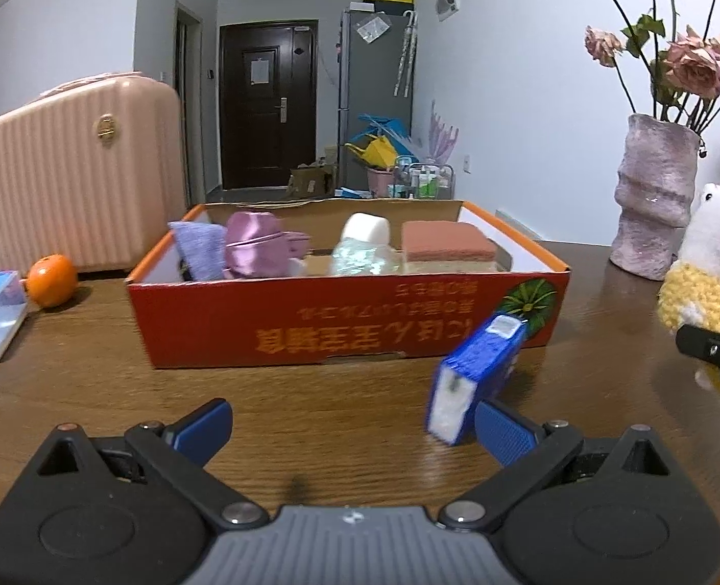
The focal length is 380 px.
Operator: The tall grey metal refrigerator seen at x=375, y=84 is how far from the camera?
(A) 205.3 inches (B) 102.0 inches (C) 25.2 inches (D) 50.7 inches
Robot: B
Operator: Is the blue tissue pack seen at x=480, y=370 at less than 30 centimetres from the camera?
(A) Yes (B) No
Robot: A
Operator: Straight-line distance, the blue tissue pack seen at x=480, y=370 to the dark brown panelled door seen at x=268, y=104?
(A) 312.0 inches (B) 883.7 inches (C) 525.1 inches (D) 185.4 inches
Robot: D
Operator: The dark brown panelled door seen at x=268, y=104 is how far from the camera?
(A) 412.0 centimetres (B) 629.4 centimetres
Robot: A
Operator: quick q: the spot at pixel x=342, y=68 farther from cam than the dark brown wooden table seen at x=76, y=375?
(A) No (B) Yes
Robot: B
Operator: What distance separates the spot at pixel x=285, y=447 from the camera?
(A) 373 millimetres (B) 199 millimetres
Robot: B
